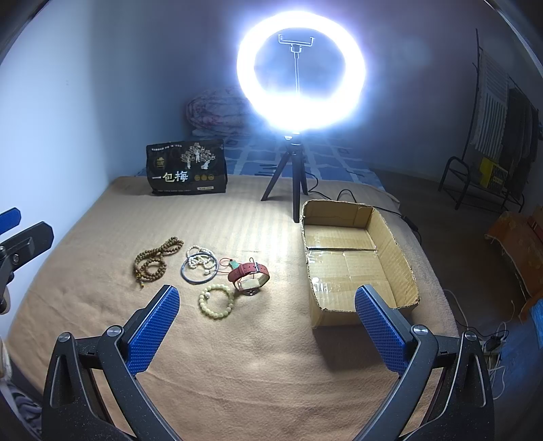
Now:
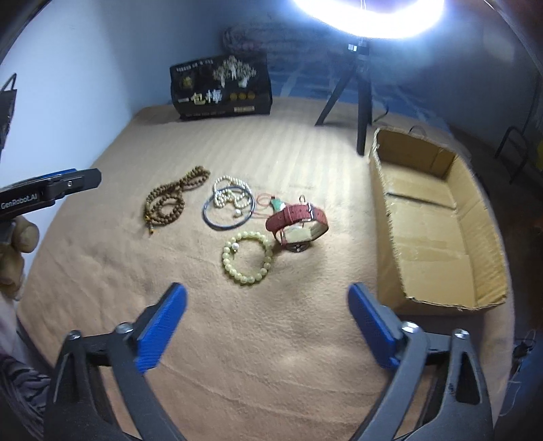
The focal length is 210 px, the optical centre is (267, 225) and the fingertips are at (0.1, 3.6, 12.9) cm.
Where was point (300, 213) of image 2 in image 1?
[249, 268]
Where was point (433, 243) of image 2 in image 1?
[355, 277]
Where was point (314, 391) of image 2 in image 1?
[276, 385]
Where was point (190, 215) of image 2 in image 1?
[171, 274]
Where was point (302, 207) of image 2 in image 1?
[251, 264]
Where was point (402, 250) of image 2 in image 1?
[327, 286]
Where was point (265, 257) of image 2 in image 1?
[229, 300]
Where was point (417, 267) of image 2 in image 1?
[340, 296]
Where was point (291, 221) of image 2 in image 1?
[244, 273]
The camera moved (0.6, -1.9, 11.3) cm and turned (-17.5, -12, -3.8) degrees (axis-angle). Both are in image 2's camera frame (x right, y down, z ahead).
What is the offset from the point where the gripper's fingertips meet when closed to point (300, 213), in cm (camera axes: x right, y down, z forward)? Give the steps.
Same point in image 1: (249, 268)
Lens distortion: too large to triangulate
Depth by eye: about 19.6 cm
Right of the camera = (x - centre x) * depth / focal length = (300 - 267) * 19.6 / 210 = 3.1 cm
Down from the camera = (y - centre y) * depth / focal length = (213 - 225) * 19.6 / 210 = -1.1 cm
From the fingertips = (right, down, depth) - fingertips = (3.1, -1.1, 19.6) - (0.1, 3.6, 12.9) = (3.0, -4.7, 6.7) cm
Would the fingertips close on that exact spot? no
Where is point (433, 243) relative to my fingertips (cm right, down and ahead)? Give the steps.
Same point in image 1: (355, 277)
Lens distortion: too large to triangulate
Depth by eye: about 21.3 cm
Right of the camera: about 22.3 cm
Down from the camera: about 2.4 cm
From the fingertips = (right, down, depth) - fingertips = (22.3, 2.4, 21.3) - (0.1, 3.6, 12.9) = (22.2, -1.2, 8.4) cm
Would the fingertips close on that exact spot? no
